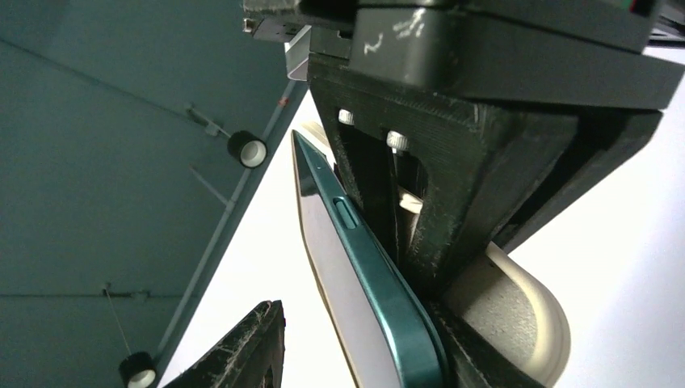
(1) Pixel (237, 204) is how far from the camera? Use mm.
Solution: Maybe 2789 mm.
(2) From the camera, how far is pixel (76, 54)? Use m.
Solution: Its depth is about 1.919 m.
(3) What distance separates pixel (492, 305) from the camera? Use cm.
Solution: Close to 8.4 cm.
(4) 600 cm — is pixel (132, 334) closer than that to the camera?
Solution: Yes.
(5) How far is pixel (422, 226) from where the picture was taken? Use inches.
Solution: The camera is 3.0 in from pixel (422, 226).
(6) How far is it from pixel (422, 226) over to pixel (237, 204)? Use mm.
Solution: It comes to 2851 mm.
